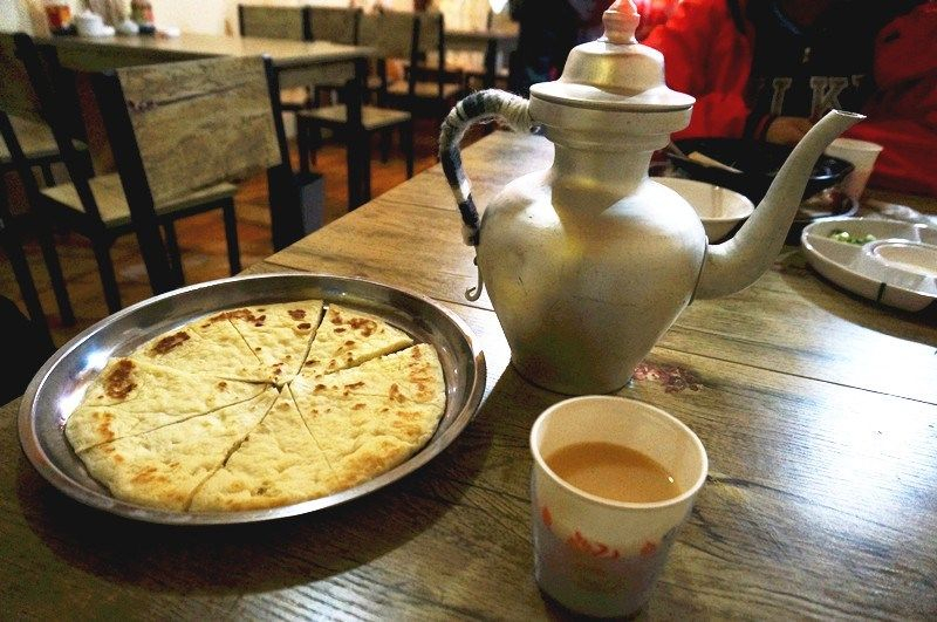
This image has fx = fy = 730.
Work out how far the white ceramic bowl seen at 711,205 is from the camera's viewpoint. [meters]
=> 0.72 m
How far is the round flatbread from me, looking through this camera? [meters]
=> 0.47 m
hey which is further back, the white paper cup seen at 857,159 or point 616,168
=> the white paper cup seen at 857,159
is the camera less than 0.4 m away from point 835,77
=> no
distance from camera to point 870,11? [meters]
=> 1.01 m
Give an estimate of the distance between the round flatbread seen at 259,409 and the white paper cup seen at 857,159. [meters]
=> 0.74 m
